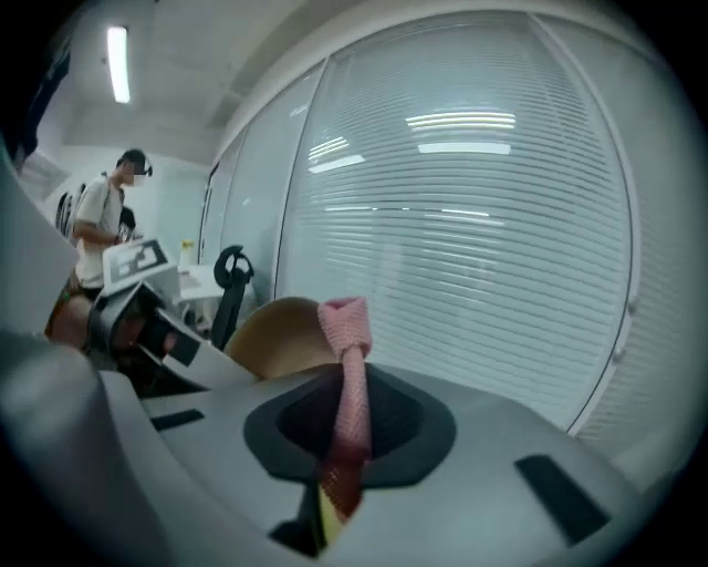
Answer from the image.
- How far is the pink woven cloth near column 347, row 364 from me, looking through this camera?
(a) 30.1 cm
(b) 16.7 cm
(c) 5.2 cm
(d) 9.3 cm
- d
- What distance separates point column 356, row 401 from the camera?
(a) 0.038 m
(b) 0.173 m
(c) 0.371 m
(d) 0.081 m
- d
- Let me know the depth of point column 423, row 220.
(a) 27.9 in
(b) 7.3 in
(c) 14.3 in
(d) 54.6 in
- c
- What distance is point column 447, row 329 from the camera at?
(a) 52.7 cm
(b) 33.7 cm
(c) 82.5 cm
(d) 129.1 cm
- b
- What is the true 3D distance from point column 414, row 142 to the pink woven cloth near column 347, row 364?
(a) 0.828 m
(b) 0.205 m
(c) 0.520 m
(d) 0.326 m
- c
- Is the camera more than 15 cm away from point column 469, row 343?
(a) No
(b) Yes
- b
